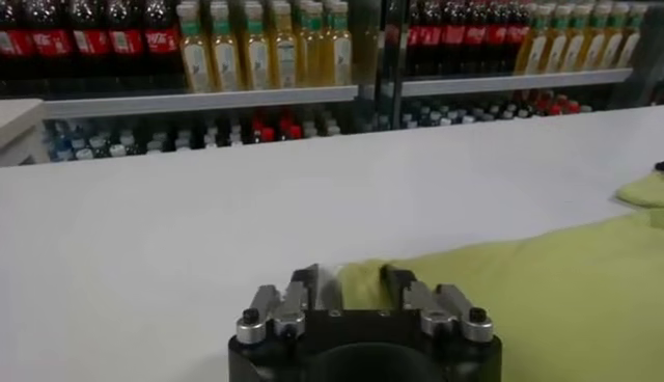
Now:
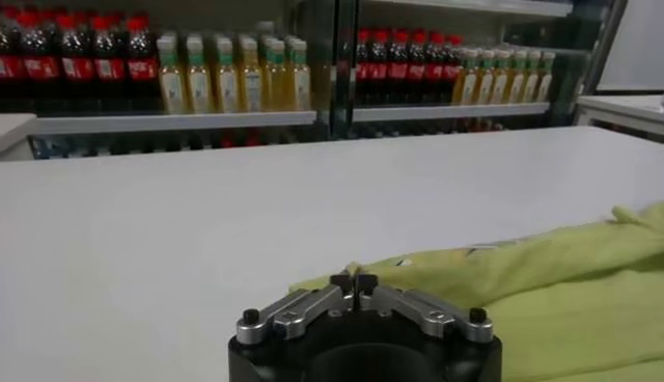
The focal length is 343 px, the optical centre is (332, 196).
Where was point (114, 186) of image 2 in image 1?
[121, 207]
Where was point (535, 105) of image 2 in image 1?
[615, 72]
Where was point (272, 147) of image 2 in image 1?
[320, 142]
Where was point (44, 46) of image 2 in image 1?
[52, 17]
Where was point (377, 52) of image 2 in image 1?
[430, 13]
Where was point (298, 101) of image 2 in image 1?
[337, 74]
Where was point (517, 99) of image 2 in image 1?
[593, 65]
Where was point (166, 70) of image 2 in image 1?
[188, 41]
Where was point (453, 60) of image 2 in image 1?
[521, 20]
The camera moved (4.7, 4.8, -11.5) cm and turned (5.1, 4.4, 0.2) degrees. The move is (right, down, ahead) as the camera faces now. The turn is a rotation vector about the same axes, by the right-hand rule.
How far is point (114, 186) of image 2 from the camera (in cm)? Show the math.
Same point in image 1: (121, 207)
Lens distortion: small
Without the rotation = (121, 207) rotated by (-5.1, -4.4, -0.2) degrees = (81, 240)
Parallax in y = 240 − 186 = 54 px
Pixels from centre = 240 − 196 = 44 px
Depth = (focal length × move down − pixels from centre × move ahead) ÷ parallax = (343 × 4.8 − 44 × (-11.5)) ÷ 54 = (1646.4 − (-506)) ÷ 54 = 2152.4 ÷ 54 = 39.9 cm
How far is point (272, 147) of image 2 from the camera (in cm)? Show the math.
Same point in image 1: (320, 142)
Lens distortion: small
Without the rotation = (320, 142) rotated by (-5.1, -4.4, -0.2) degrees = (294, 173)
Parallax in y = 173 − 147 = 26 px
Pixels from centre = 173 − 196 = -23 px
Depth = (focal length × move down − pixels from centre × move ahead) ÷ parallax = (343 × 4.8 − (-23) × (-11.5)) ÷ 26 = (1646.4 − 264.5) ÷ 26 = 1381.9 ÷ 26 = 53.2 cm
